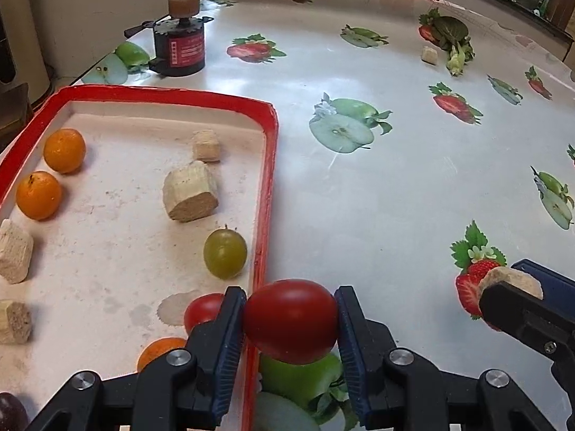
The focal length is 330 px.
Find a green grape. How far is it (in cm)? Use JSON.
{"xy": [224, 252], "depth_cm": 17.8}
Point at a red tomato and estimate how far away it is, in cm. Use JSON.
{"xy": [290, 321], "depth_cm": 10.2}
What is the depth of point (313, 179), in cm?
25.2
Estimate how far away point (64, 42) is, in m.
1.396
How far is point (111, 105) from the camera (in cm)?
25.1
